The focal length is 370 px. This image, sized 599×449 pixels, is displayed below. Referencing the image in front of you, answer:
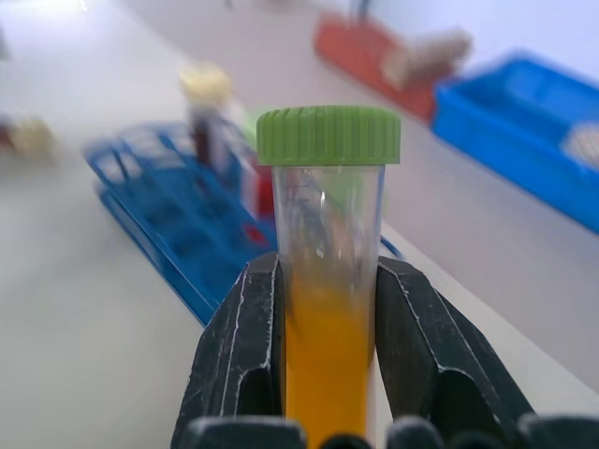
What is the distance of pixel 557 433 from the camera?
0.049m

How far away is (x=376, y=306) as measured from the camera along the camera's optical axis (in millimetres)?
89

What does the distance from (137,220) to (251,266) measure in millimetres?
211

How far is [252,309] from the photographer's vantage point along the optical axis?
69 millimetres

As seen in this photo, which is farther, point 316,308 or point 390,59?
point 390,59

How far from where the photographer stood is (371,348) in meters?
0.089

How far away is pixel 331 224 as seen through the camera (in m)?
0.080

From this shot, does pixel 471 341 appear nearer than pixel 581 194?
Yes

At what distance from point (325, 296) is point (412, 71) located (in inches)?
19.05

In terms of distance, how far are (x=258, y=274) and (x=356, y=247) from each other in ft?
0.073

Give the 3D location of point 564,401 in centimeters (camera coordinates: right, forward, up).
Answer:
(19.4, 26.2, -12.8)

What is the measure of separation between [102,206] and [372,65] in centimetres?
40.0

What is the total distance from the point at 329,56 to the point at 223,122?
1.095ft

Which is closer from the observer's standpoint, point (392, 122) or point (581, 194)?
point (392, 122)

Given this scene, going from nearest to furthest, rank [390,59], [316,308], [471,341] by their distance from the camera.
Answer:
[471,341]
[316,308]
[390,59]

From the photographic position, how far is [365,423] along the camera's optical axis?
0.305 feet

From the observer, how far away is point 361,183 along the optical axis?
0.080 metres

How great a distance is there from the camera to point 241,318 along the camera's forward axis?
0.066m

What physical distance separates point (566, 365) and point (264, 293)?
0.313m

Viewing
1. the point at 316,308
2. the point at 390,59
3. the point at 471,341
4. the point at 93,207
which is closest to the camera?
the point at 471,341

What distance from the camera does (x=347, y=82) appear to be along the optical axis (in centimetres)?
55.0

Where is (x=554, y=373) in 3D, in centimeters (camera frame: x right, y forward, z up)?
(19.6, 27.5, -11.3)

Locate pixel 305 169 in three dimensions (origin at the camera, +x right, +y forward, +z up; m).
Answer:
(0.002, 0.079, 0.012)
